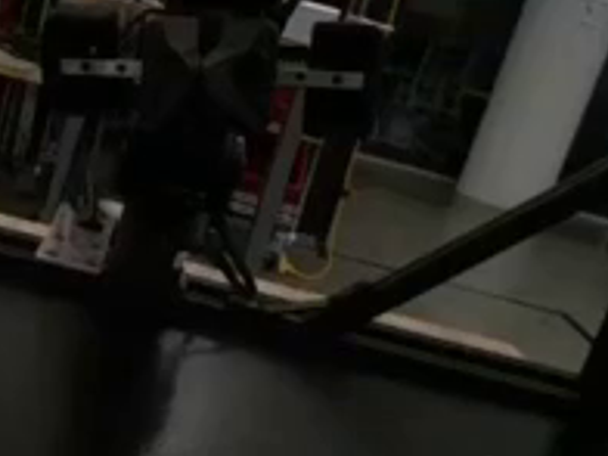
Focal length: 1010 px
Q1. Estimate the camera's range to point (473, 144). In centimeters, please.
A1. 559.6 cm.

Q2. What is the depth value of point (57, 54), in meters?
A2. 0.590 m.

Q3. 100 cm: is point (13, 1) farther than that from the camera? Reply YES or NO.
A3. YES.

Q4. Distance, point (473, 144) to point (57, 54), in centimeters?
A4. 511.2 cm.

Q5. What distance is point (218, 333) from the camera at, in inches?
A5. 29.6 in.

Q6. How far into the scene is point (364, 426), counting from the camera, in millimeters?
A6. 658 mm.

